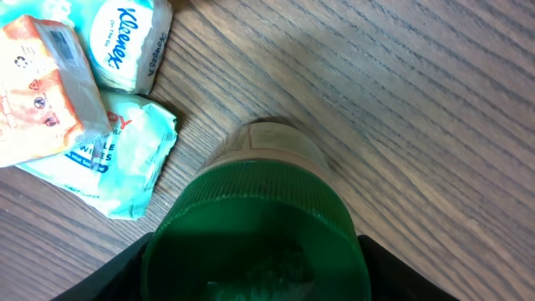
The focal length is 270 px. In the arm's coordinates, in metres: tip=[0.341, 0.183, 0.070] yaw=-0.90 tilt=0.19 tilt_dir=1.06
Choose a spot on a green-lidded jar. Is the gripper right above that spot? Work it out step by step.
Green-lidded jar: pixel (253, 242)
Spot straight below the gripper: (264, 248)
Gap right in the picture ≈ -0.002 m
Gap up in the picture ≈ 0.014 m
Picture right, in the arm's axes = (cos(yaw), sin(yaw)) = (cos(-0.90), sin(-0.90)) = (0.622, -0.783)
Picture up, in the arm's axes = (-sin(yaw), cos(yaw)) = (0.783, 0.622)
Move = gap right × picture right + gap up × picture up = -0.002 × (0.622, -0.783) + 0.014 × (0.783, 0.622) = (0.010, 0.010) m
Goal = tip + move = (0.341, 0.183) + (0.010, 0.010) = (0.351, 0.193) m
Distance to move = √(0.010² + 0.010²) = 0.014 m
Lined up (within 0.02 m)? 0.014 < 0.02, so yes
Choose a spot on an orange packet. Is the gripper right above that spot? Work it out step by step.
Orange packet: pixel (53, 113)
Spot straight below the gripper: (264, 248)
Gap right in the picture ≈ -0.089 m
Gap up in the picture ≈ 0.044 m
Picture right, in the arm's axes = (cos(yaw), sin(yaw)) = (cos(-0.90), sin(-0.90)) = (0.622, -0.783)
Picture up, in the arm's axes = (-sin(yaw), cos(yaw)) = (0.783, 0.622)
Move = gap right × picture right + gap up × picture up = -0.089 × (0.622, -0.783) + 0.044 × (0.783, 0.622) = (-0.021, 0.097) m
Goal = tip + move = (0.341, 0.183) + (-0.021, 0.097) = (0.320, 0.280) m
Distance to move = √((-0.021)² + 0.097²) = 0.099 m
Lined up (within 0.02 m)? 0.099 ≥ 0.02, so no
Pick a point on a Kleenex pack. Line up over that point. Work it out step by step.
Kleenex pack: pixel (121, 26)
Spot straight below the gripper: (264, 248)
Gap right in the picture ≈ -0.073 m
Gap up in the picture ≈ 0.081 m
Picture right, in the arm's axes = (cos(yaw), sin(yaw)) = (cos(-0.90), sin(-0.90)) = (0.622, -0.783)
Picture up, in the arm's axes = (-sin(yaw), cos(yaw)) = (0.783, 0.622)
Move = gap right × picture right + gap up × picture up = -0.073 × (0.622, -0.783) + 0.081 × (0.783, 0.622) = (0.018, 0.108) m
Goal = tip + move = (0.341, 0.183) + (0.018, 0.108) = (0.359, 0.291) m
Distance to move = √(0.018² + 0.108²) = 0.109 m
Already lined up (within 0.02 m)? 0.109 ≥ 0.02, so no
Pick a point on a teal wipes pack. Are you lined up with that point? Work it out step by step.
Teal wipes pack: pixel (109, 170)
Spot straight below the gripper: (264, 248)
Gap right in the picture ≈ -0.089 m
Gap up in the picture ≈ 0.008 m
Picture right, in the arm's axes = (cos(yaw), sin(yaw)) = (cos(-0.90), sin(-0.90)) = (0.622, -0.783)
Picture up, in the arm's axes = (-sin(yaw), cos(yaw)) = (0.783, 0.622)
Move = gap right × picture right + gap up × picture up = -0.089 × (0.622, -0.783) + 0.008 × (0.783, 0.622) = (-0.049, 0.075) m
Goal = tip + move = (0.341, 0.183) + (-0.049, 0.075) = (0.292, 0.258) m
Distance to move = √((-0.049)² + 0.075²) = 0.090 m
Lined up (within 0.02 m)? 0.090 ≥ 0.02, so no
